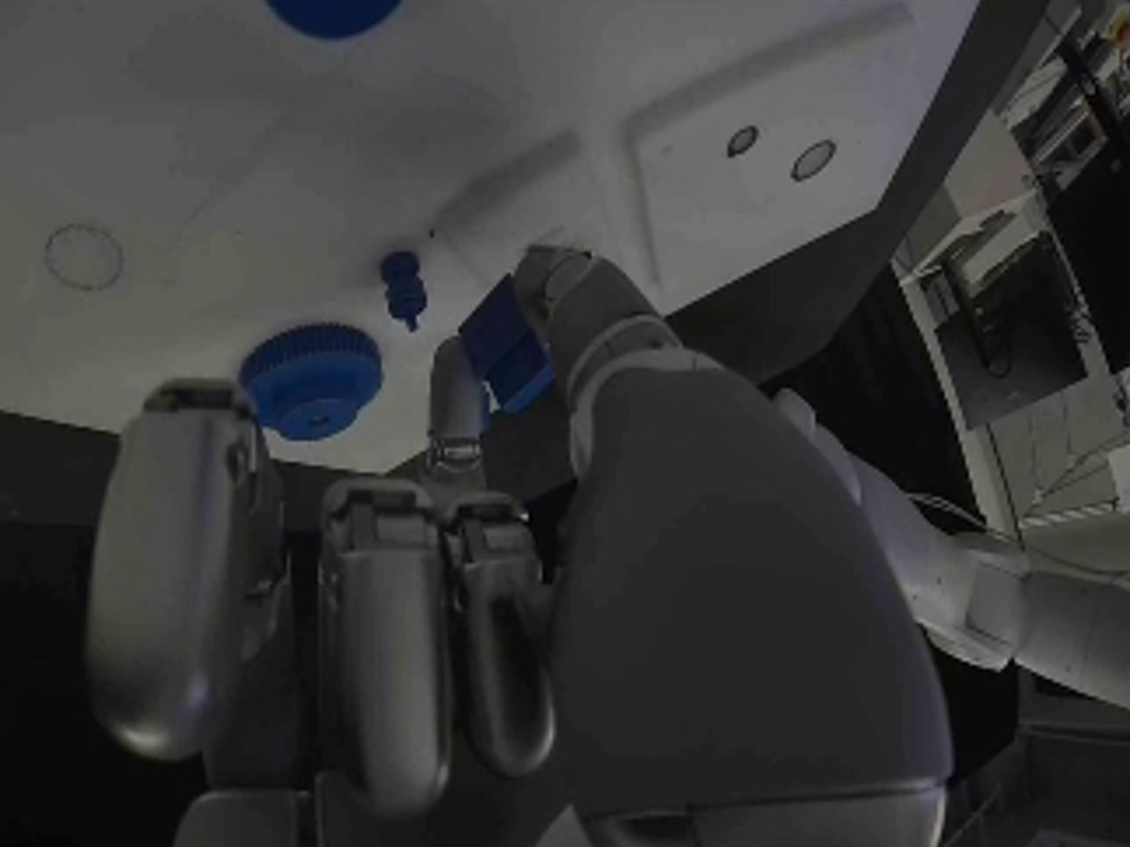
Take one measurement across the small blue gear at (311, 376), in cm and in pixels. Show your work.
True span ≈ 4.3 cm
Edge pixels: (311, 327), (311, 439)
Span in the image = 439 - 327 = 112 px
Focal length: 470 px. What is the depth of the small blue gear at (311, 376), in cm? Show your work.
Distance from the camera = focal length · true span / span in the image = 470 · 4.3 / 112 = 18.0 cm
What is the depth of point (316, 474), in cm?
29.5
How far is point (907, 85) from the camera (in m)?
0.147
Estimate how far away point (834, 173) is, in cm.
19.2
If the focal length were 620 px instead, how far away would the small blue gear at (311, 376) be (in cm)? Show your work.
Distance from the camera = focal length · true span / span in the image = 620 · 4.3 / 112 = 23.8 cm
